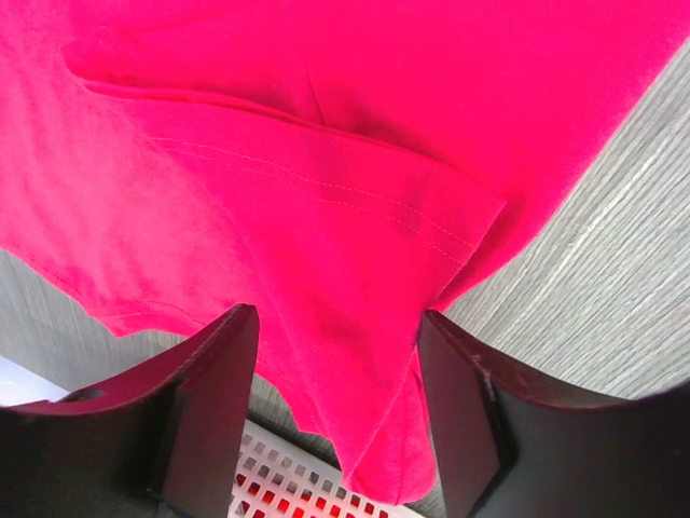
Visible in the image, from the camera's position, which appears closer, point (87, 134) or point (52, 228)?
point (87, 134)

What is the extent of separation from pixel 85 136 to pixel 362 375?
0.176 meters

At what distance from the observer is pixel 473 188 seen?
0.146 m

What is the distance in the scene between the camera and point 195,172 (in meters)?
0.184

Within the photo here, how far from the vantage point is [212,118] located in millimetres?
157

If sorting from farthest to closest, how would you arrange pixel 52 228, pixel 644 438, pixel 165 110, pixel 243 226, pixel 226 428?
pixel 52 228
pixel 243 226
pixel 165 110
pixel 226 428
pixel 644 438

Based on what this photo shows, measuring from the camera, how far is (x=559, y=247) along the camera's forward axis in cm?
15.7

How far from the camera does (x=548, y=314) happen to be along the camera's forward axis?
17.6 centimetres

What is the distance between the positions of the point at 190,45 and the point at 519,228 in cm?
13.5

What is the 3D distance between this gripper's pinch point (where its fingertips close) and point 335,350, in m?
0.033

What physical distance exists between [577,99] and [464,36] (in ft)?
0.124

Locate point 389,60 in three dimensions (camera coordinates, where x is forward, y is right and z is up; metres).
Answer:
(0.133, 0.014, 0.063)

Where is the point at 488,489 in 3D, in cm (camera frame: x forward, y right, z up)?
(7.5, 2.6, -4.1)

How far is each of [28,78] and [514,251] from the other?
0.231 meters

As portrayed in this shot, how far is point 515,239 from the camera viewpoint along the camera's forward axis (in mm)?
152

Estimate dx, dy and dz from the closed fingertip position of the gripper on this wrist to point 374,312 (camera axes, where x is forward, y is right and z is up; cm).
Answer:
(2.3, 1.5, -0.2)

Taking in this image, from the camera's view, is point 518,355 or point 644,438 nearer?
point 644,438

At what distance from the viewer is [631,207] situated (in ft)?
0.460

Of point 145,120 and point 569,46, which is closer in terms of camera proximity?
point 569,46

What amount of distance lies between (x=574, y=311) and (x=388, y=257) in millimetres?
79

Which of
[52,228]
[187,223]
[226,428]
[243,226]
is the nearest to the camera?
[226,428]

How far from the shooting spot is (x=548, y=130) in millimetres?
130

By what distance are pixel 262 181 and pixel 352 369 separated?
8.5 centimetres

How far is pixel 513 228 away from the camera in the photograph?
151 millimetres

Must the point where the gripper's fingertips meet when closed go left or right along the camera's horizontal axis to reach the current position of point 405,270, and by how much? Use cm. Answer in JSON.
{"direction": "right", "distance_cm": 2.7}

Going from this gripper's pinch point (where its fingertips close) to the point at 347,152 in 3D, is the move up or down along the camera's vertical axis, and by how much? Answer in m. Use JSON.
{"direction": "up", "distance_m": 0.056}

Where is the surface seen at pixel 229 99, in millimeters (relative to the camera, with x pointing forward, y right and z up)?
(154, -43, 59)
